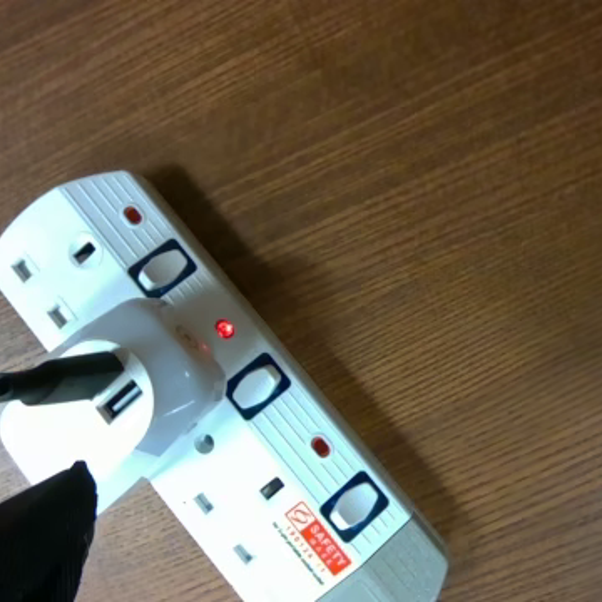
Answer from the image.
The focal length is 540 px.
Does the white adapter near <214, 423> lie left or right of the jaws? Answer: left
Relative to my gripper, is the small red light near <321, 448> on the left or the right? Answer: left
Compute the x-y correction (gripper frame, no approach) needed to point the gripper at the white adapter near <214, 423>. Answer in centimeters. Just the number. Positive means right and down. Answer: (-5.0, 4.8)
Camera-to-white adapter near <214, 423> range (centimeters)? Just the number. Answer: 19.1
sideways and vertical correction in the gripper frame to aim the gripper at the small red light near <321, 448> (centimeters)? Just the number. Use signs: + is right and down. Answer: (-1.3, 5.7)
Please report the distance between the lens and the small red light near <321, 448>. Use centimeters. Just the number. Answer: 19.2
